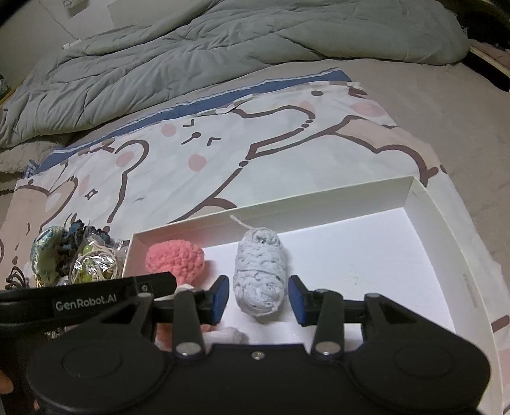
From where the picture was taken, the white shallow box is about 9.2 inches away.
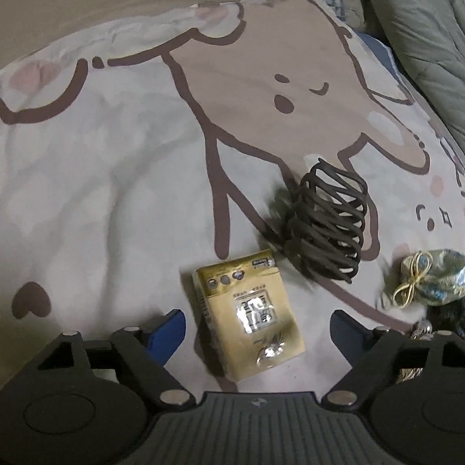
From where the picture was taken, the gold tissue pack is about 6.8 inches away.
